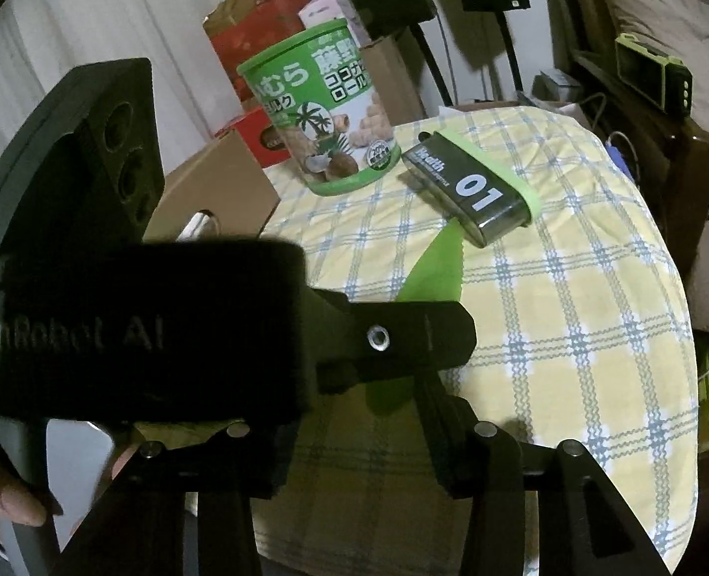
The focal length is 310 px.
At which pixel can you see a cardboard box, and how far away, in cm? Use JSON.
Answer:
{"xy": [217, 198], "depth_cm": 22.7}

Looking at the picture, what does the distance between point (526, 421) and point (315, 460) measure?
91mm

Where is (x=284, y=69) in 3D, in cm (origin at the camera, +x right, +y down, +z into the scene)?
(-5.1, -16.0, 17.7)

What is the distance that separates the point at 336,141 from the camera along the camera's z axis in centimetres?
22.5

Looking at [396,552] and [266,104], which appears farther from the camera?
[266,104]

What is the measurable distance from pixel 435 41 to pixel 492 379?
103.1 cm

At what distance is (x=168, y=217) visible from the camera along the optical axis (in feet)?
0.597

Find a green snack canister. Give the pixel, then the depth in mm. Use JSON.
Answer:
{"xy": [326, 128], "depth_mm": 216}

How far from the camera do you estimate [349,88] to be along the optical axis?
0.655 feet

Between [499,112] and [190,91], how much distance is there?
0.663 metres

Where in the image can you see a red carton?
[252,24]

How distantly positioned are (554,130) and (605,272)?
0.554 ft

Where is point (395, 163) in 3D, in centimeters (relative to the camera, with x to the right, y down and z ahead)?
(3.8, -11.4, 26.1)

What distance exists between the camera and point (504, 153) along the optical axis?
8.26 inches

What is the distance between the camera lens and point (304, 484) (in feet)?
0.370

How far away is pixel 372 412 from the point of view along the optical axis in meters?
0.126

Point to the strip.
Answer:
(436,272)

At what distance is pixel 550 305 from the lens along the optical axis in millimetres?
122

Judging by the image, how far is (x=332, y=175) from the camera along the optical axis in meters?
0.250

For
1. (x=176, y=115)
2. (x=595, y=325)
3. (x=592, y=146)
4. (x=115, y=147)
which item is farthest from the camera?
(x=176, y=115)

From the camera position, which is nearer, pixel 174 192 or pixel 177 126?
pixel 174 192
